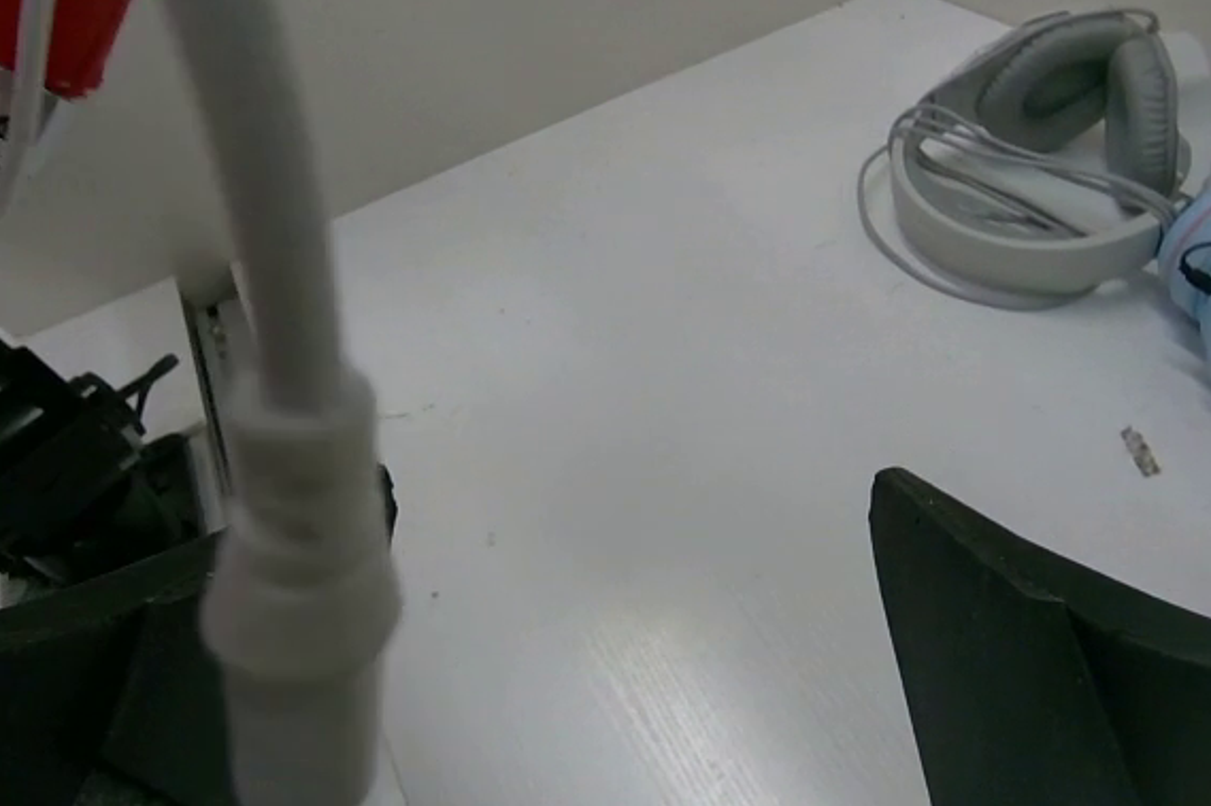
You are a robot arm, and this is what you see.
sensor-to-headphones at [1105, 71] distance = 55.1 cm
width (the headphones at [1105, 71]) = 21.2 cm
